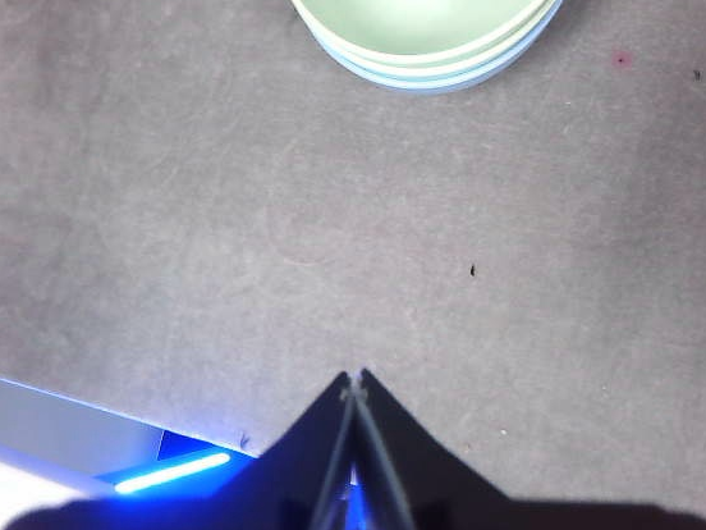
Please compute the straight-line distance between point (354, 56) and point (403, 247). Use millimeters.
107 mm.
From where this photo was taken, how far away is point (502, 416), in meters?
0.304 m.
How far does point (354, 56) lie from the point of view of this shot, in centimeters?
26.3 cm.
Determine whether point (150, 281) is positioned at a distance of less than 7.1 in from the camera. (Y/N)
N.
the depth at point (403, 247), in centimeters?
32.2 cm.
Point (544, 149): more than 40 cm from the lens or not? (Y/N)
N.
